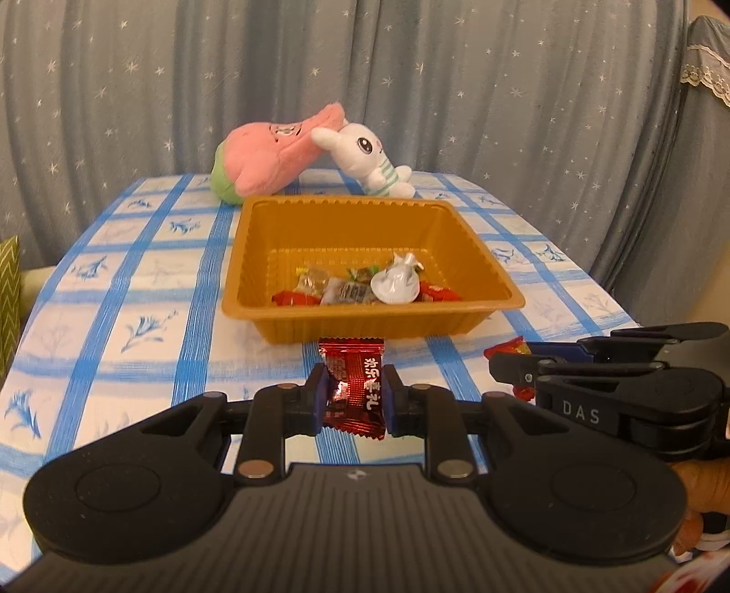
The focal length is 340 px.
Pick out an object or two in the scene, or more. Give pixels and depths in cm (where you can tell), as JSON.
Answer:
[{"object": "white rabbit plush", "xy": [369, 159], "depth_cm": 50.6}, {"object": "pink plush", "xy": [273, 154], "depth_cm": 48.4}, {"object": "golden-brown tray", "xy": [256, 255]}, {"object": "blue-checked cloth", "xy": [136, 283], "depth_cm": 34.6}, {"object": "white pouch", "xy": [394, 284], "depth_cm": 34.6}, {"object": "dark red wrapped candy", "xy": [353, 388], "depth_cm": 15.2}]

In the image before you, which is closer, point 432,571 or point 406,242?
point 432,571

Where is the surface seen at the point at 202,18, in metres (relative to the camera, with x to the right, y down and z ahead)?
(-0.322, -0.568, 0.488)

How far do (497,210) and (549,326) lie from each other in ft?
1.15

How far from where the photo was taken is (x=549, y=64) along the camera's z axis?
2.202 feet

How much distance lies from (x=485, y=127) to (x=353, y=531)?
3.167ft

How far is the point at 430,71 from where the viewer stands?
27.37 inches

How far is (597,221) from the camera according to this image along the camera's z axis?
1.00 m

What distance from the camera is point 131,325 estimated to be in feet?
0.97

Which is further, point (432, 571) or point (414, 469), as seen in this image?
point (414, 469)

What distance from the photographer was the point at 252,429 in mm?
73

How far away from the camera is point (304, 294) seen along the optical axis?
32.9 centimetres

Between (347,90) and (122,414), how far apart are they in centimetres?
71.3

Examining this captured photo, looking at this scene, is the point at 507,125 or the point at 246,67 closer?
the point at 246,67

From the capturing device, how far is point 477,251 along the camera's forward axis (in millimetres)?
365

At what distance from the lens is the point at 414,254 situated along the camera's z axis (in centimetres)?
45.1

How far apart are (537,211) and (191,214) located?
1.08 meters

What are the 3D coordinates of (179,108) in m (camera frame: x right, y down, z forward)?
(-0.390, -0.399, 0.603)
